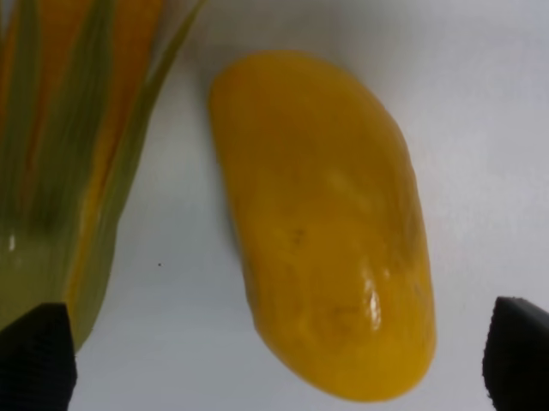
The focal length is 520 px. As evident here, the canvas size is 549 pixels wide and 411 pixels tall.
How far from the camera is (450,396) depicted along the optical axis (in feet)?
0.746

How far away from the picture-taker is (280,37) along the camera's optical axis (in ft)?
0.576

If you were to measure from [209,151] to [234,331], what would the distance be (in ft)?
0.254

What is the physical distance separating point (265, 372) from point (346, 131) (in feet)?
0.415

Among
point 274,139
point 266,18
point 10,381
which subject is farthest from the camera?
point 266,18

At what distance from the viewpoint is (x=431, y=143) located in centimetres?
18.7

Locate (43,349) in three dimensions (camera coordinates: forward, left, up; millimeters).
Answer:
(104, 46, -28)

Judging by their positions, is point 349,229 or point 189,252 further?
point 189,252

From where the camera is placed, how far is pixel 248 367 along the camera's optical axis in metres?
0.223

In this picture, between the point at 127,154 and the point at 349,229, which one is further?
the point at 127,154

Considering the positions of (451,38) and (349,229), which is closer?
(349,229)

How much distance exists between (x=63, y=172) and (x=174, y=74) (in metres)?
0.052

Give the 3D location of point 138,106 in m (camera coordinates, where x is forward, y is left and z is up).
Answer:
(0.175, 0.046, 0.033)

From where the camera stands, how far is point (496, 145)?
187 millimetres

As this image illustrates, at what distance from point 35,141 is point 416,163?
126mm

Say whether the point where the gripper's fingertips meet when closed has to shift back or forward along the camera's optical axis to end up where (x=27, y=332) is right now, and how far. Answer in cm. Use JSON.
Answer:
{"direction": "back", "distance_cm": 2.1}

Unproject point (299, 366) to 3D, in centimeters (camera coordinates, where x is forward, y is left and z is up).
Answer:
(16.6, -0.7, -5.1)

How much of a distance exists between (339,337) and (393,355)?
0.060 ft

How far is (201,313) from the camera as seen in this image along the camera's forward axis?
21.4 cm

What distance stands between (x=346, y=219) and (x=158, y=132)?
8.2 cm

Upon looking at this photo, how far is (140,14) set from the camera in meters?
0.153

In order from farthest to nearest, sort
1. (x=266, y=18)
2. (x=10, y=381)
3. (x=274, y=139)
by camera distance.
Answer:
(x=266, y=18), (x=274, y=139), (x=10, y=381)

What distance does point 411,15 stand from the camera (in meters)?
0.172

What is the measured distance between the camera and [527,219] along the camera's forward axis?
19.7cm

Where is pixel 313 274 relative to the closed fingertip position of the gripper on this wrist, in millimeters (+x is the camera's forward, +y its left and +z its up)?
(27, -8, 11)

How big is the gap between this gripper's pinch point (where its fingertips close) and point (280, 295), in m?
0.033

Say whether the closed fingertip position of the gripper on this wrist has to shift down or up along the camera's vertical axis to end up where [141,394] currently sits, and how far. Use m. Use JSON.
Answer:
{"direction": "down", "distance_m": 0.052}
